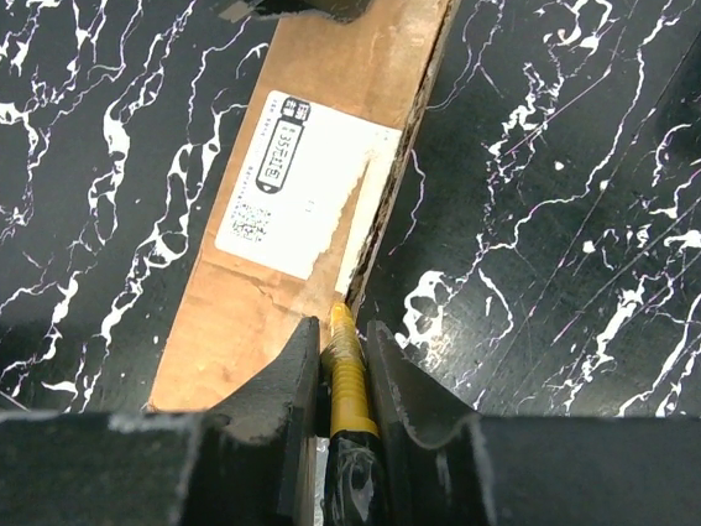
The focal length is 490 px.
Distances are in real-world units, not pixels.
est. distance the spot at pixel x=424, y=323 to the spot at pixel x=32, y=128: 27.6 cm
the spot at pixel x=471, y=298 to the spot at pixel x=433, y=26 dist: 14.3 cm
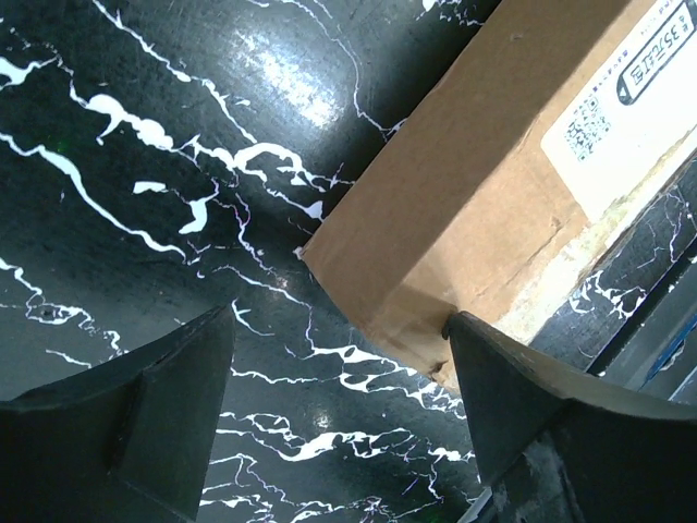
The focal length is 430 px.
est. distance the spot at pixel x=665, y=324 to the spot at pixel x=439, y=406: 21.9 cm
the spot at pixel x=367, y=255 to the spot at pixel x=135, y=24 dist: 11.0 cm
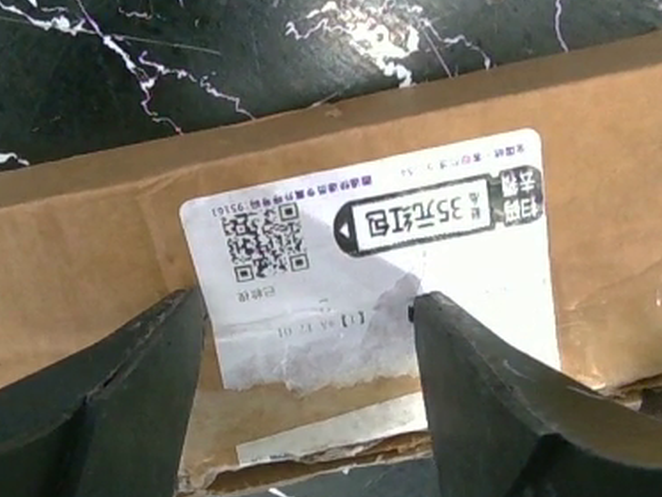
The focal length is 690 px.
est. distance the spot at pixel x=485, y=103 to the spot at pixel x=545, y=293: 4.4 cm
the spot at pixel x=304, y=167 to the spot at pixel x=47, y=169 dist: 8.3 cm
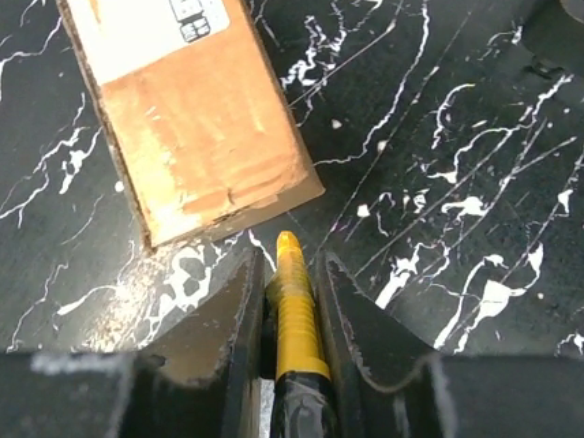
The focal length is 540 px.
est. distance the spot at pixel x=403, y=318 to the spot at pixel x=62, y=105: 22.7 cm
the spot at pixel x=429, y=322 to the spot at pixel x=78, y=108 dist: 22.9 cm
